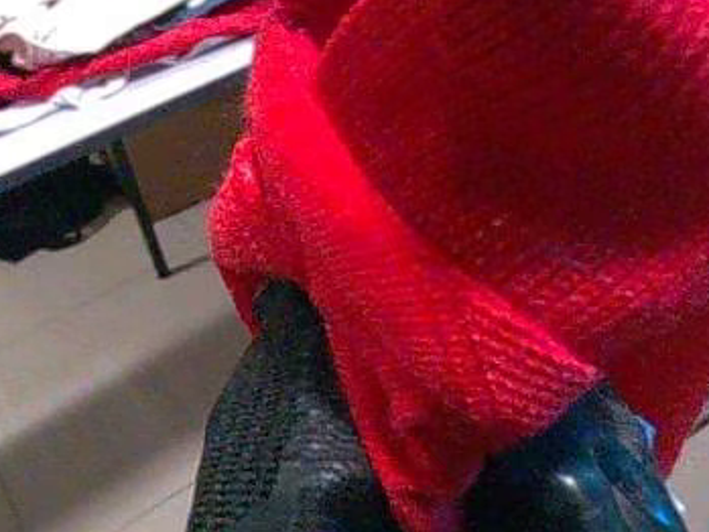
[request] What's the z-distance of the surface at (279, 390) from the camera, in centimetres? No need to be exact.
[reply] That's 7 cm.
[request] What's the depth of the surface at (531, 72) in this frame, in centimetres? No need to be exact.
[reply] That's 5 cm.
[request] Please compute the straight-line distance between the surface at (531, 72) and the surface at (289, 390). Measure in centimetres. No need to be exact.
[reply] approx 3 cm
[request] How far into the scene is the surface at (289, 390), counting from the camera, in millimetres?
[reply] I'd estimate 66 mm.
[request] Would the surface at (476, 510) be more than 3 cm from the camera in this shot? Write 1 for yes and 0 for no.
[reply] 1
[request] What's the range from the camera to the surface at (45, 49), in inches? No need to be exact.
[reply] I'd estimate 30 in.
